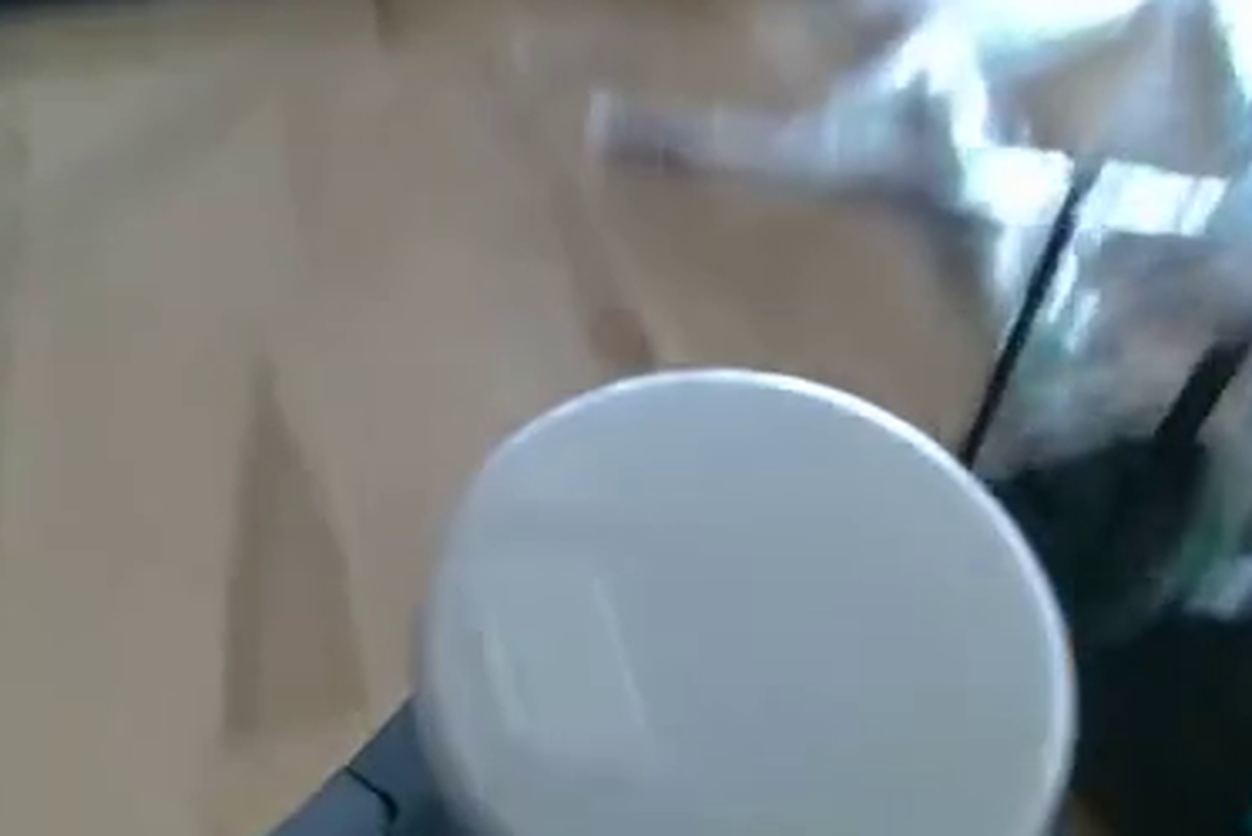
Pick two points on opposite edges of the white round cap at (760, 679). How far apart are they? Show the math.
Actual size ≈ 3.2 cm
Opposite edges: (422, 649), (1074, 708)
Size in the image = √((1074 − 422)² + (708 − 649)²) = 655 px
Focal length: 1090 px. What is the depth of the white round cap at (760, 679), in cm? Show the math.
Depth = focal length × actual size / size in the image = 1090 × 3.2 / 655 = 5.3 cm
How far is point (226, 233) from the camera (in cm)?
33.7
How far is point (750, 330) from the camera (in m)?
0.30
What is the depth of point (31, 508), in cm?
26.9
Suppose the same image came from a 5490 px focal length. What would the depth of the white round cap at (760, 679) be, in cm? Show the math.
Depth = focal length × actual size / size in the image = 5490 × 3.2 / 655 = 26.8 cm
